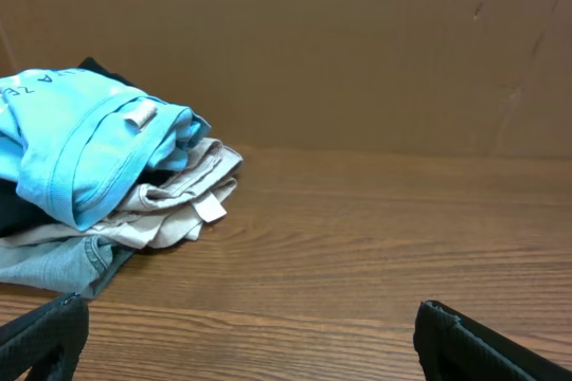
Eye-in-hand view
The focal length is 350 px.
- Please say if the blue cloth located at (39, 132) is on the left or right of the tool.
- My answer: left.
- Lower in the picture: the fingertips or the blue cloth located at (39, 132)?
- In the picture, the fingertips appear lower than the blue cloth located at (39, 132).
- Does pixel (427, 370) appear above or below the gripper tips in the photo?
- Pixel (427, 370) appears below the gripper tips in the photo.
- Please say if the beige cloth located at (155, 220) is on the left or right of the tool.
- My answer: left.
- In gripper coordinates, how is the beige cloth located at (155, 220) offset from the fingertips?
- The gripper should go 10.0 centimeters to the left, 10.7 centimeters down and 22.7 centimeters forward.
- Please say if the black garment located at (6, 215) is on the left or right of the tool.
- My answer: left.
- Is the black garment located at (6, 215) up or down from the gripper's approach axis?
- Move down.
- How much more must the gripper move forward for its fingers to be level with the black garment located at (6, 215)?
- I'd say 17.8 centimeters.
